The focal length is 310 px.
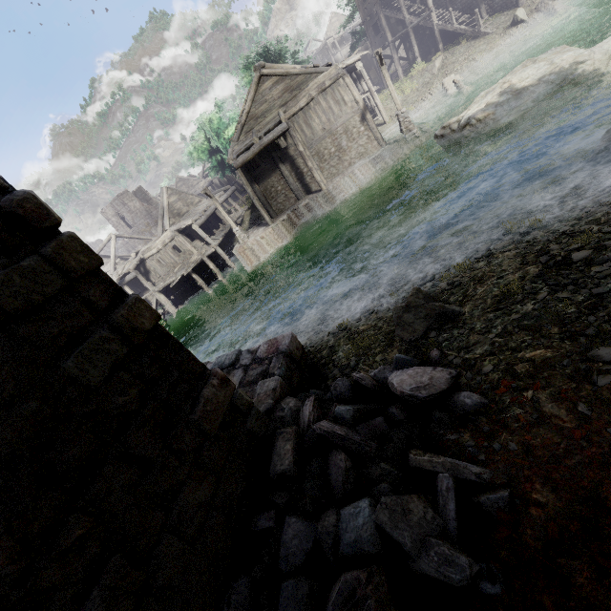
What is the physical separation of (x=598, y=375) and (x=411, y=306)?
3.17 m

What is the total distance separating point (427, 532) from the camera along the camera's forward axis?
2.54 meters

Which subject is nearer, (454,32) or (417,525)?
(417,525)

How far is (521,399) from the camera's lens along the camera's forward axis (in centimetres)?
332

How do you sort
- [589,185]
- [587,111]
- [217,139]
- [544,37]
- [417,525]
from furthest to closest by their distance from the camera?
[217,139] > [544,37] > [587,111] > [589,185] > [417,525]

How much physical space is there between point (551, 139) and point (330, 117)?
14885 mm

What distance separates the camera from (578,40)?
16.2 meters

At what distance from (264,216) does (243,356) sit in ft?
59.0

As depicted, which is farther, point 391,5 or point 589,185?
point 391,5

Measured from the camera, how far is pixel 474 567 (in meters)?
2.26

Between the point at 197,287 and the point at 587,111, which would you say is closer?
the point at 587,111

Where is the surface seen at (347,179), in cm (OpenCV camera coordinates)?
(287, -866, 2108)

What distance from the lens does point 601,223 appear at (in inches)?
209

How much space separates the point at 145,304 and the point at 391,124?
28.5m

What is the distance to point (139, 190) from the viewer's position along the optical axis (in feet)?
154

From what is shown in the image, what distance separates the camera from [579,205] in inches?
249

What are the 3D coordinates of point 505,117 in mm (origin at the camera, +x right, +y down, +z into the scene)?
(8117, -7613, 12398)

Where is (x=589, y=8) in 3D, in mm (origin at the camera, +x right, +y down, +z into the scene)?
(16734, -17522, 18000)

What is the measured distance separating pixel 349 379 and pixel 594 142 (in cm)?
1006

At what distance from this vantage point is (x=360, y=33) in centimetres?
3628

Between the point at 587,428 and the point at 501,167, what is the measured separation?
459 inches

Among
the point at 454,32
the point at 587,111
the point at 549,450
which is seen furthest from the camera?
the point at 454,32

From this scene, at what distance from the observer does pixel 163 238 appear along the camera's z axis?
27.9 metres
